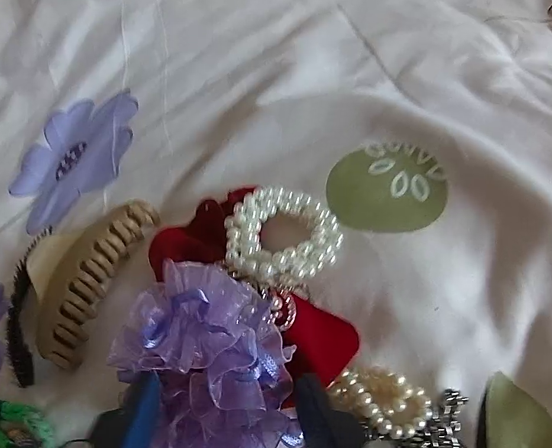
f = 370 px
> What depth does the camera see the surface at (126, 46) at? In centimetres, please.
36.1
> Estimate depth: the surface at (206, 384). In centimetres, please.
10.1
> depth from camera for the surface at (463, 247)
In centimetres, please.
16.4
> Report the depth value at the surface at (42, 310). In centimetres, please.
18.2
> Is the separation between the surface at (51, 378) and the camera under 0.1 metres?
No.
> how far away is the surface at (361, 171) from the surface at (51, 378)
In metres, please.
0.217
